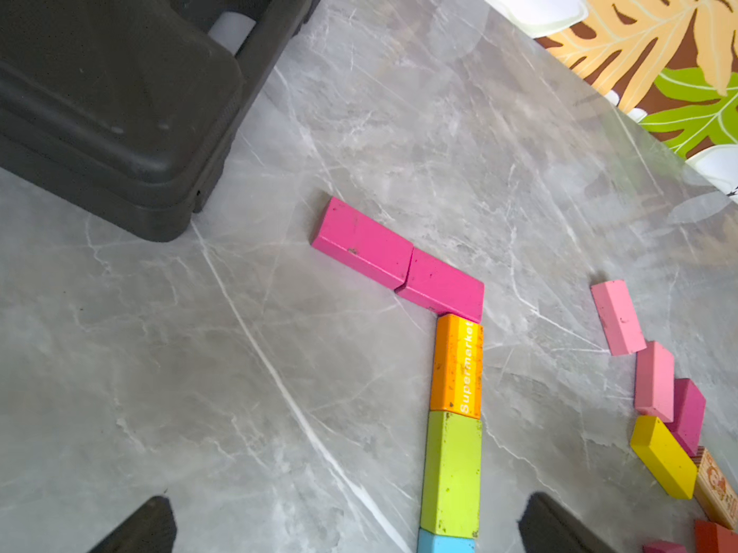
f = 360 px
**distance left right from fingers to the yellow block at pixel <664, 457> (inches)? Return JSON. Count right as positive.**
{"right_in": 10.1}

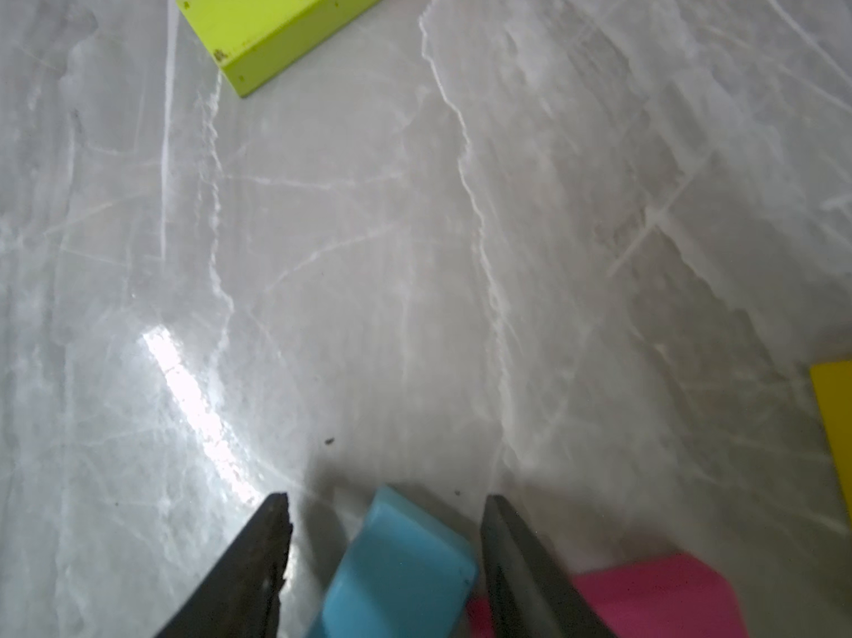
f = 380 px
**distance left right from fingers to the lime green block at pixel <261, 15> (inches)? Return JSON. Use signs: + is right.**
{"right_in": -1.6}

